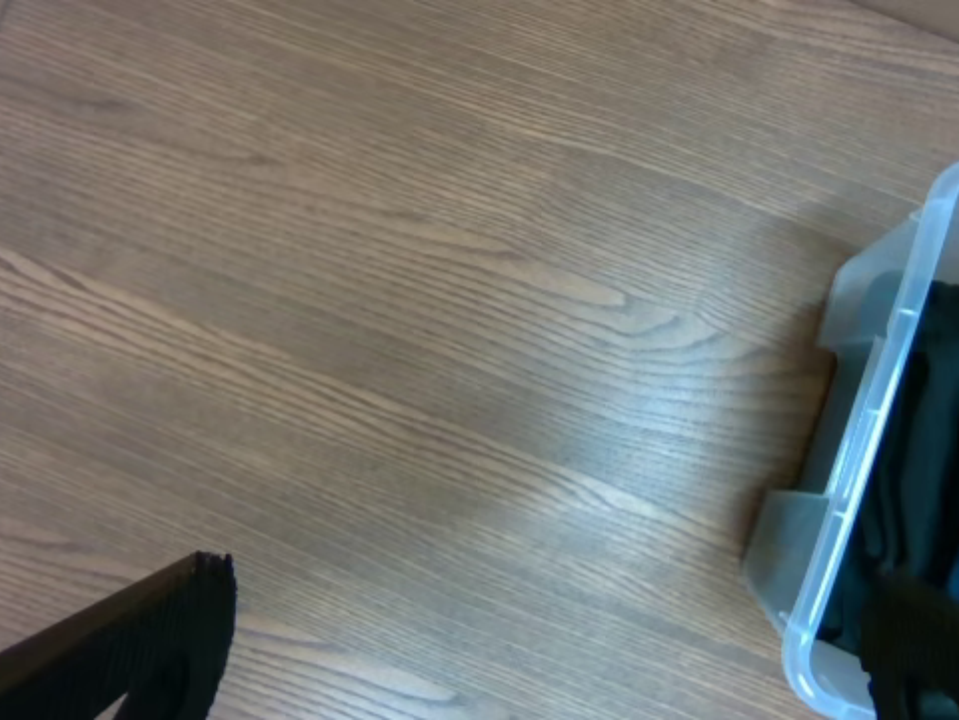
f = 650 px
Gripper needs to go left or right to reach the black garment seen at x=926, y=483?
right
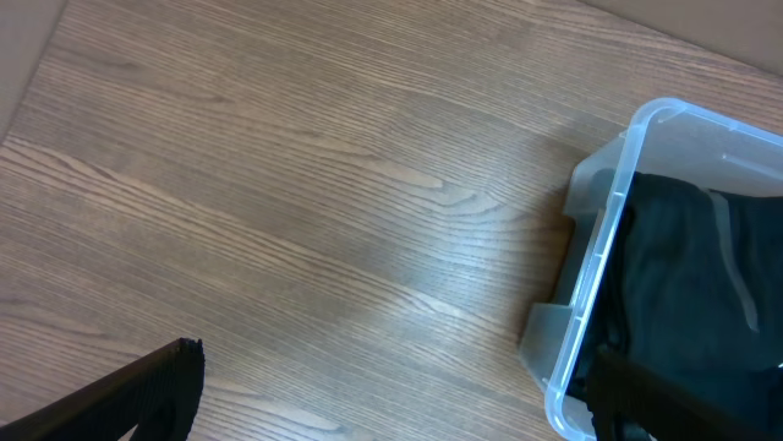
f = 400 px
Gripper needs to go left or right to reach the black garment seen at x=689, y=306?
right
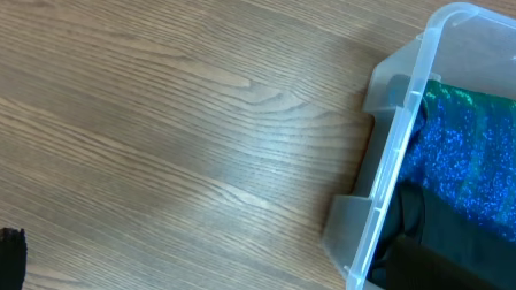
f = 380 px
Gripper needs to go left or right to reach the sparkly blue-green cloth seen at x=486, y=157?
right
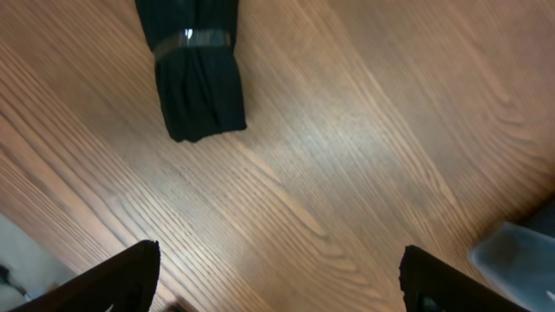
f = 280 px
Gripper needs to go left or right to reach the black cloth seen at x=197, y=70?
left
